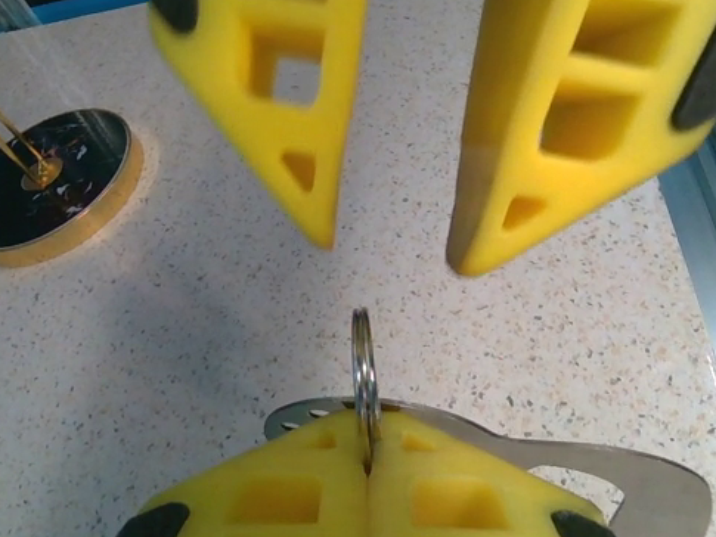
greater camera distance (the point at <146, 292>, the point at <316, 199>) ... the point at <146, 292>
viewer distance to the point at <11, 419> ... 354 mm
depth of the point at <650, 157> ... 72 mm
depth separation the point at <445, 461> to the point at <701, 351> ... 199 mm
viewer distance to the point at <713, 409> ... 260 mm
real distance the point at <713, 409> to the point at <701, 351> ... 28 mm
the point at <316, 199>–the point at <146, 292> distance ... 337 mm
